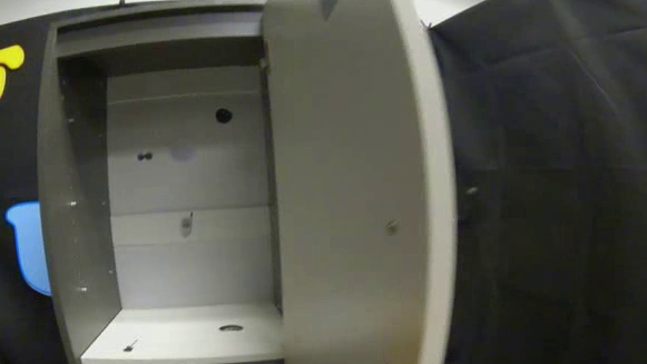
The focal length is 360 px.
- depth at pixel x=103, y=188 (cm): 61.1
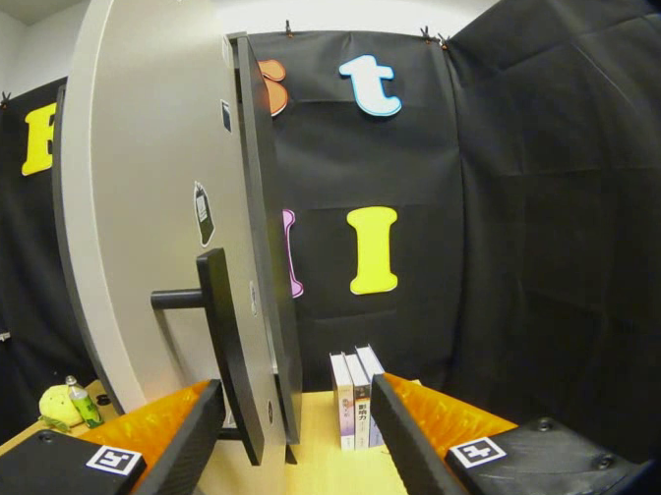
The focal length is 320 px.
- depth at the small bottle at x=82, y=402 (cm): 52.0
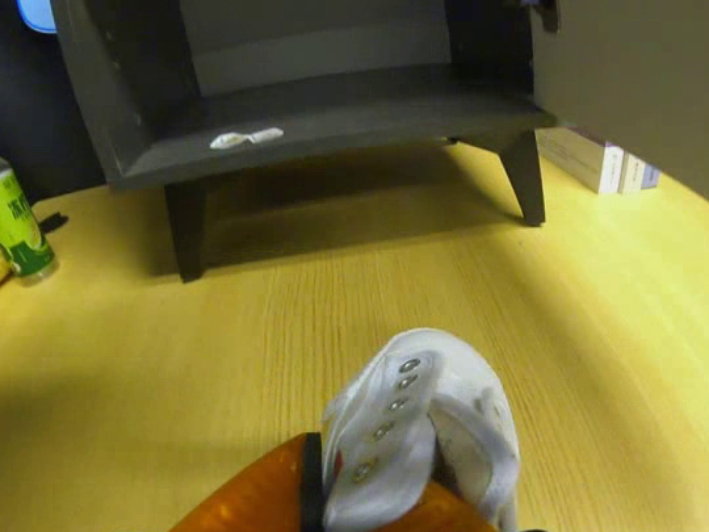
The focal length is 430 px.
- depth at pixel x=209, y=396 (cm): 25.3
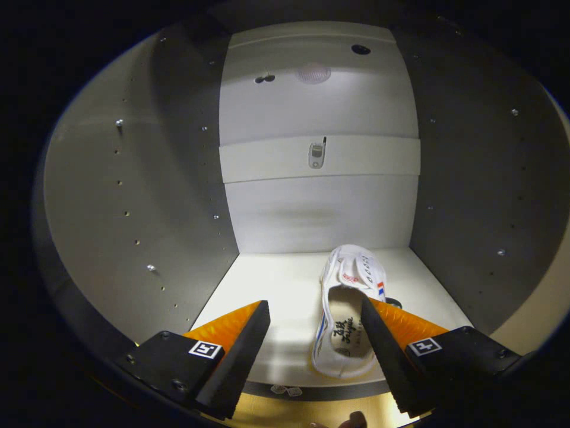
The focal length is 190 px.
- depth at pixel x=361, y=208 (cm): 30.3
